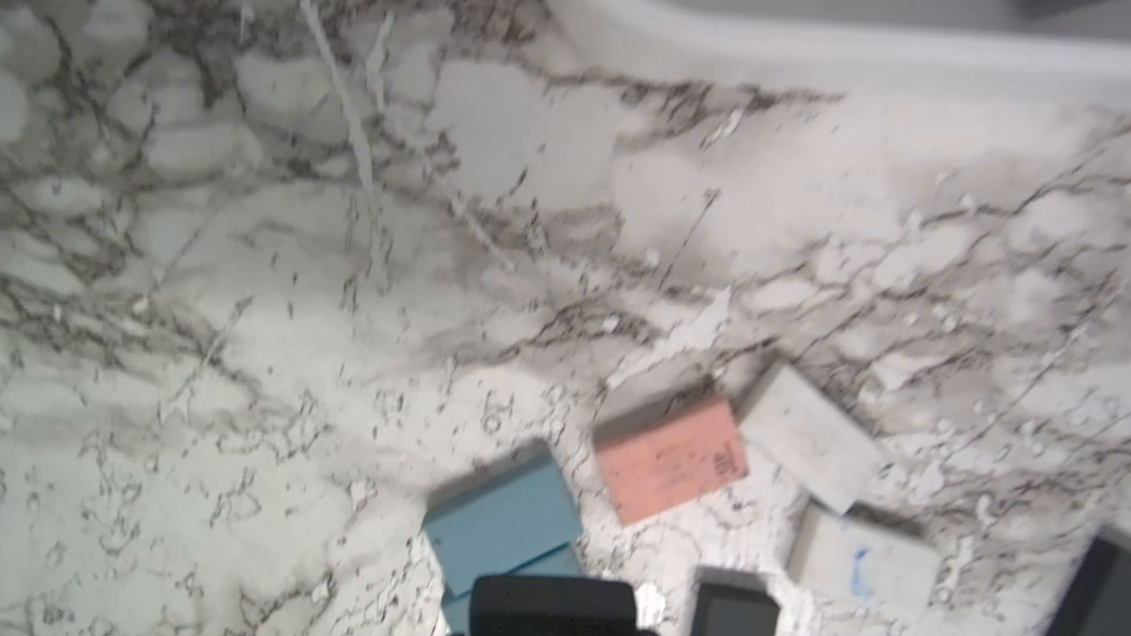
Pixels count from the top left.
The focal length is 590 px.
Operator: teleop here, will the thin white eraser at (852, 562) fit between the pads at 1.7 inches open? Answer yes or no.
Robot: yes
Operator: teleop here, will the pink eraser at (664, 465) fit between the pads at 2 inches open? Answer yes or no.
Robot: yes
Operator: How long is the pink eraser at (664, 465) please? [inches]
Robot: That's around 1.6 inches.
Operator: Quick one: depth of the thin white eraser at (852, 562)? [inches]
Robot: Roughly 7.3 inches from the viewpoint.
